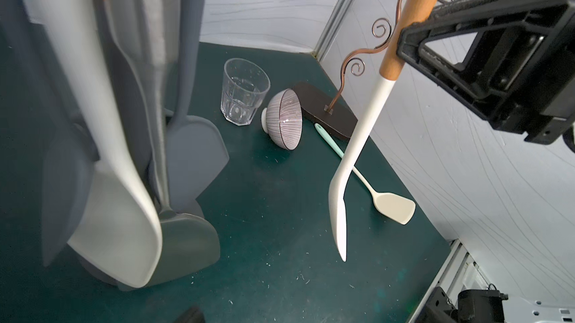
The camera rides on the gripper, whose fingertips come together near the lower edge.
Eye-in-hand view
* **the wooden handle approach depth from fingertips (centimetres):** 10
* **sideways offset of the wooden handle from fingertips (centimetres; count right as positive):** 5
